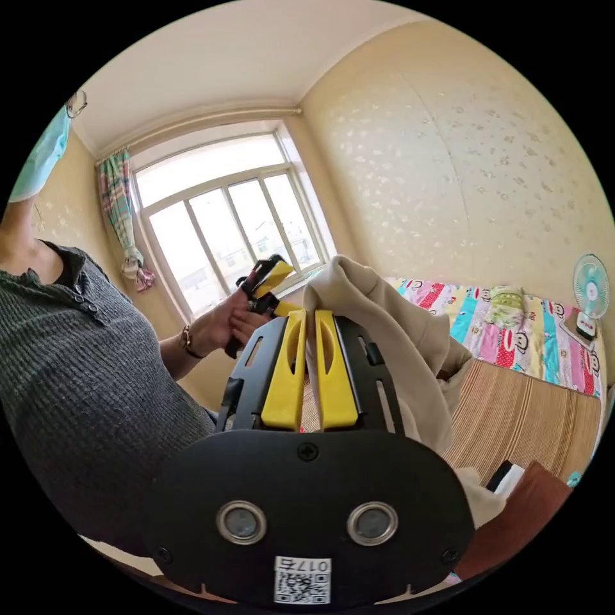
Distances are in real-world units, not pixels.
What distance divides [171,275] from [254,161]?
1.553 metres

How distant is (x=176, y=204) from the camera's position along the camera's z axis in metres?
1.334

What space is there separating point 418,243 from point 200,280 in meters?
2.165

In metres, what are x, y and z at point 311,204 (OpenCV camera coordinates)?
(0.052, -1.313, 1.909)

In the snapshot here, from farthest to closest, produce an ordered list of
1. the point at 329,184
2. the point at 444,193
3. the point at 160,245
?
the point at 329,184
the point at 160,245
the point at 444,193

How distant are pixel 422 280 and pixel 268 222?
5.755ft

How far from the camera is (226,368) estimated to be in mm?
1743

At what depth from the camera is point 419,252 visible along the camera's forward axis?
1459 mm

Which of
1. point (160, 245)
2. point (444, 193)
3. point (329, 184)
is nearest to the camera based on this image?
point (444, 193)

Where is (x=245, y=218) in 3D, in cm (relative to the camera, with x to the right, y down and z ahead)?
(-66.3, -104.1, 170.7)

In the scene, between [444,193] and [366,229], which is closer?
[444,193]

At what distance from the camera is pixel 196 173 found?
1333mm

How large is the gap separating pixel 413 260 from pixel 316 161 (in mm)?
1596

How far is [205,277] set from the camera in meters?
1.640

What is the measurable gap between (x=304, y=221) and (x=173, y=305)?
1.725 meters

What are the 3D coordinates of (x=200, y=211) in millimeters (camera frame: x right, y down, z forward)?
(-1101, -1060, 1477)

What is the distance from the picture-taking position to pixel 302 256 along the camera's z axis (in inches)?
83.71

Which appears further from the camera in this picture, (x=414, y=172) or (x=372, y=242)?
(x=372, y=242)

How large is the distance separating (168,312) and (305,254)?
5.355 feet

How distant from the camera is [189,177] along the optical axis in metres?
1.311

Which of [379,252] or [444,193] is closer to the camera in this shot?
[444,193]

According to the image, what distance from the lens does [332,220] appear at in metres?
1.922

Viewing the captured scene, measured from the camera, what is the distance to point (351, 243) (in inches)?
82.50
